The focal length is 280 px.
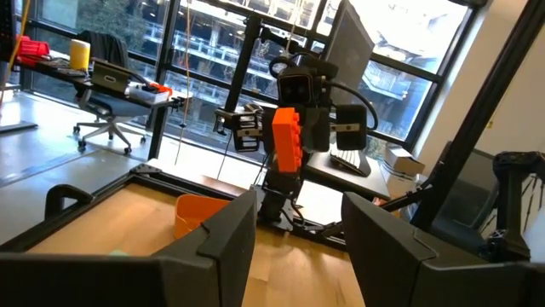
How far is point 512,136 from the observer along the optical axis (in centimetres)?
280.9

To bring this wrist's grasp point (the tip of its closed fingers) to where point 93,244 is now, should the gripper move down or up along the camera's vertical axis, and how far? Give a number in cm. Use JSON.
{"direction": "down", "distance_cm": 13.4}

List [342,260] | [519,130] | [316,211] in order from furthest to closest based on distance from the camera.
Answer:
[519,130], [316,211], [342,260]

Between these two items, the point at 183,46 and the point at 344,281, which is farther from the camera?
the point at 183,46

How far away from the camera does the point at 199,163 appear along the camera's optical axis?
2.90 meters

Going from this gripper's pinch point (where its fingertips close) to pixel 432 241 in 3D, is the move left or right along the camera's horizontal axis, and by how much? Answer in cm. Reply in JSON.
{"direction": "right", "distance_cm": 2.8}

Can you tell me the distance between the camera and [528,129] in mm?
2803

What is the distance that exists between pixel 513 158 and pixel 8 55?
2.59m

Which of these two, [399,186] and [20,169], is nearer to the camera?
[20,169]

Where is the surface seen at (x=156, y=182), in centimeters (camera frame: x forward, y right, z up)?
(70.3, -30.4, -6.8)

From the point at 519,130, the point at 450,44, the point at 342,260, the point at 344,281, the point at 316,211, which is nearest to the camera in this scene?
the point at 344,281

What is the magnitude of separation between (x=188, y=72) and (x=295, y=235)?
312.4 cm

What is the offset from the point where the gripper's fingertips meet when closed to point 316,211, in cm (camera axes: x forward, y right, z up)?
(75.6, 11.9, -15.3)

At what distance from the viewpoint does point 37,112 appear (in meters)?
2.98

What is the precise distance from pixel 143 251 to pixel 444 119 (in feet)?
11.16

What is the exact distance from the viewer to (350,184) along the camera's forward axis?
107.1cm

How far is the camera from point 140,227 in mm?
554

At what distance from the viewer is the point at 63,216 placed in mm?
496

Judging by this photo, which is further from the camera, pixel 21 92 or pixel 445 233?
pixel 21 92

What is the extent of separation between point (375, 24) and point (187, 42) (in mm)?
2230

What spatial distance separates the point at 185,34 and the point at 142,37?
1.711ft

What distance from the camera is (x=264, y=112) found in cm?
39.1

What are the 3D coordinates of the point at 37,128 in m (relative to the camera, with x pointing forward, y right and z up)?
(2.675, -2.332, 0.273)

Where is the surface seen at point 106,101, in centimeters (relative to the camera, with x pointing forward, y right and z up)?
(260.5, -161.4, 52.5)

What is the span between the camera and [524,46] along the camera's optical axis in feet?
1.82

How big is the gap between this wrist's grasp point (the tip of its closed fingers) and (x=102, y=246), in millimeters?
503

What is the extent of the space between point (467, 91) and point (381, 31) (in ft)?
3.85
